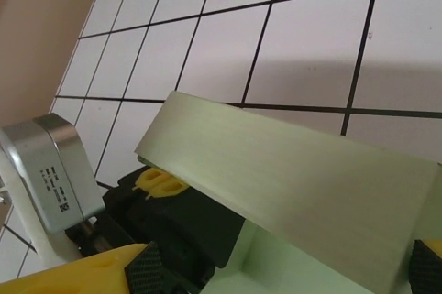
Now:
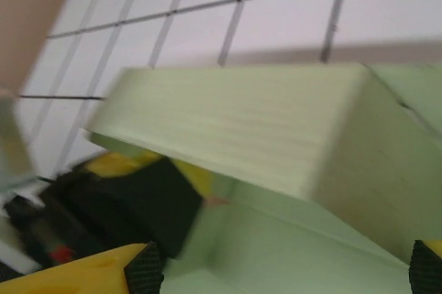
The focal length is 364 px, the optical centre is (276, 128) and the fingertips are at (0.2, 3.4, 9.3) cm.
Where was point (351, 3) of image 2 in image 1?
[384, 11]
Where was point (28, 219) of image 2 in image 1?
[86, 234]
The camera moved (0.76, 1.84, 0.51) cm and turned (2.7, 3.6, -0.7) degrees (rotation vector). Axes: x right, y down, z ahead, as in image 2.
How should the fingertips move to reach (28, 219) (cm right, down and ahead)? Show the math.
Same point in image 1: (86, 234)
Lens distortion: small
Without the rotation = (86, 234) rotated by (-2.7, -3.6, 0.7) degrees = (51, 255)
Parallax in y = 255 − 219 = 36 px
Pixels from centre = 255 − 128 = 127 px
Depth = (focal length × move down − pixels from centre × move ahead) / parallax = (364 × 1.84 − 127 × 0.51) / 36 = (669.76 − 64.77) / 36 = 604.99 / 36 = 16.8 cm
Right of the camera ≈ -11.6 cm
Down from the camera ≈ 4.3 cm
From the fingertips = (right, down, depth) − fingertips = (-11.6, 4.3, 16.8) − (0.2, 3.4, 9.3) = (-11.8, 0.9, 7.5) cm
Between the fingers? no
